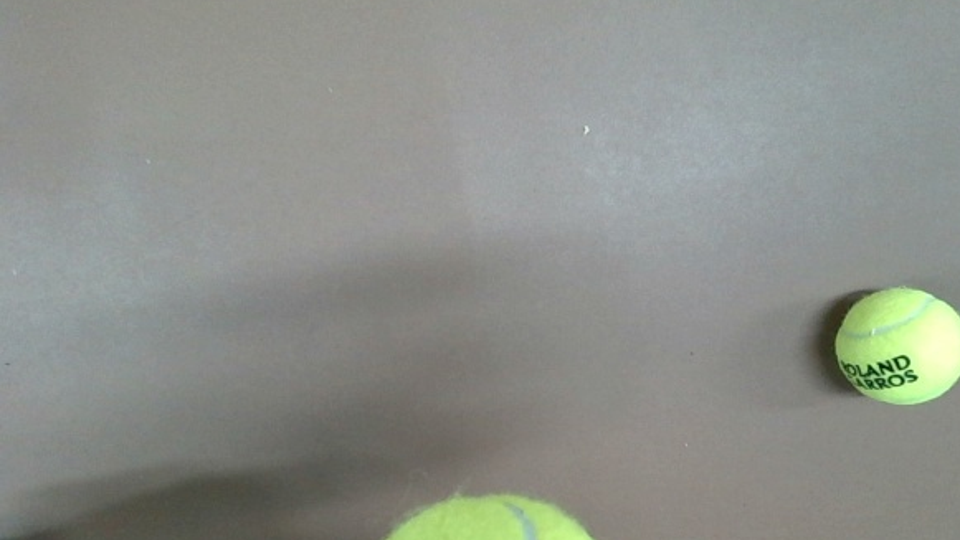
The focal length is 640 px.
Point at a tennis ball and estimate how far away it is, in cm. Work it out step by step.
Location: (901, 344)
Opposite edges: (877, 399), (930, 294)
Size in pixels = √((930 - 877)² + (399 - 294)²) = 118 px
Physical size ≈ 6.5 cm
Distance = focal length × physical size / size in pixels = 640 × 6.5 / 118 = 35.3 cm
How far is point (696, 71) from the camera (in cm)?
37.1
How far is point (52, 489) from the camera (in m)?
0.42
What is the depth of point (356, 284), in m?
0.40
